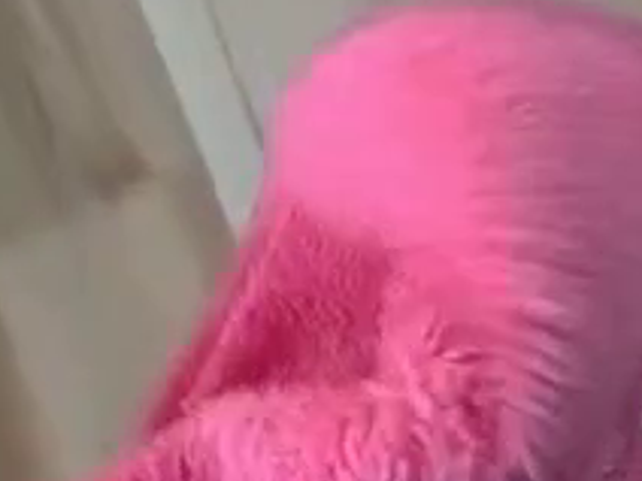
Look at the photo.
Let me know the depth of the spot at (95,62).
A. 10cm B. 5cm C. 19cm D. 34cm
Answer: C.
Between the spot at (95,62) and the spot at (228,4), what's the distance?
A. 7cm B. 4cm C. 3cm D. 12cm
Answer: C.
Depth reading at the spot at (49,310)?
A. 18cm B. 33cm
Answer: A.
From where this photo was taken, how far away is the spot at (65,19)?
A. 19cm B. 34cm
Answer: A.
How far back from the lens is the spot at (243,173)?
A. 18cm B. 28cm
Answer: A.
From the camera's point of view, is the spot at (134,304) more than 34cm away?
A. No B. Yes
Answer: A.
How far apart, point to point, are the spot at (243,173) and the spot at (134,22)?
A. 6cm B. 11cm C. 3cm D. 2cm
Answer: C.
